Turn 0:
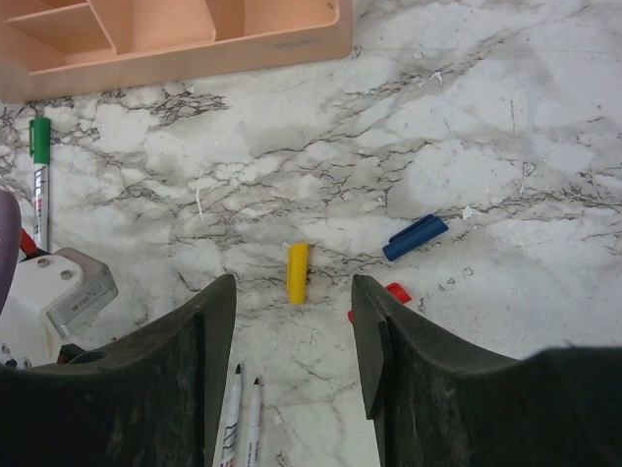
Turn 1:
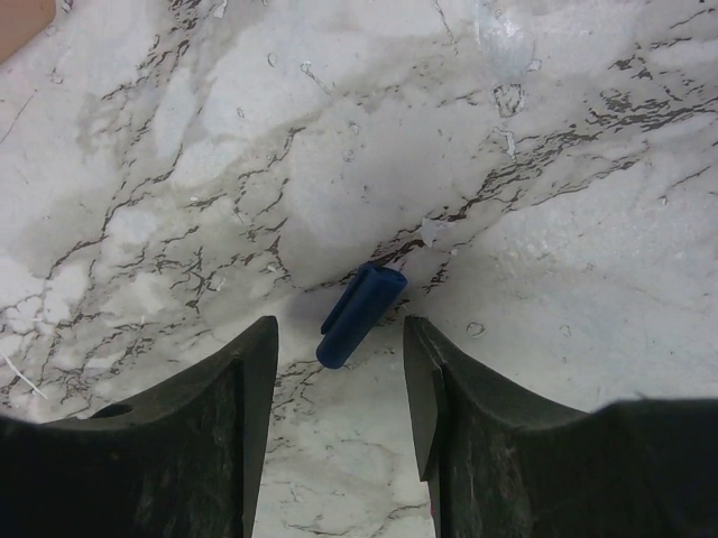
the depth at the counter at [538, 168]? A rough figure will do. 5 in.
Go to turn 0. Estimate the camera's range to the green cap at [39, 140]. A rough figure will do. 13 in.
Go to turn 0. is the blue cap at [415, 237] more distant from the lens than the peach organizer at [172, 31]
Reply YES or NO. NO.
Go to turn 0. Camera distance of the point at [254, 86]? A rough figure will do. 11 in.
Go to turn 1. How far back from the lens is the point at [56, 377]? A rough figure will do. 8 in.
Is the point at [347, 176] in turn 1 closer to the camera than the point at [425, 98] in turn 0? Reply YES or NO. YES.
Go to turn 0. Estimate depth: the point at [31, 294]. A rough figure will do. 8 in.
